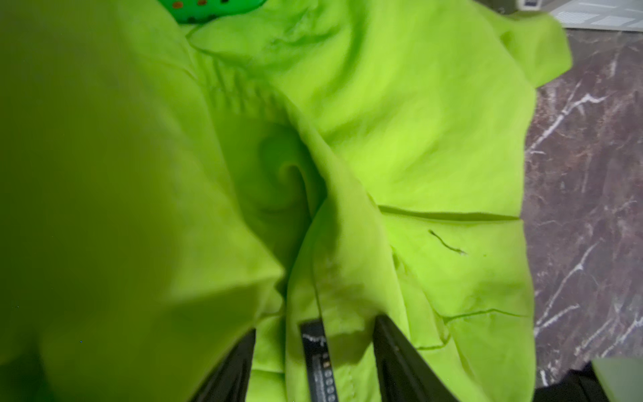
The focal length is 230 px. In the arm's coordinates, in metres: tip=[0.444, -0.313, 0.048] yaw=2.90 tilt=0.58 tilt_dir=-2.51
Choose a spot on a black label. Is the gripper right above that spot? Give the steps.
Black label: pixel (315, 358)
Where the gripper would land: (316, 327)
Gap right in the image ≈ -0.002 m
Gap up in the image ≈ -0.010 m
Image right, in the arm's axes = (cos(yaw), sin(yaw)) = (cos(2.90), sin(2.90)) = (-0.971, 0.239)
Image up, in the arm's axes = (-sin(yaw), cos(yaw)) = (-0.239, -0.971)
Move = gap right × image right + gap up × image up = -0.002 × (-0.971, 0.239) + (-0.010) × (-0.239, -0.971) = (0.004, 0.009) m
New position = tip + move = (0.444, -0.313) + (0.004, 0.009) = (0.448, -0.304) m
Distance to move = √(0.004² + 0.009²) = 0.010 m
Lined up (within 0.02 m)? 0.010 < 0.02, so yes
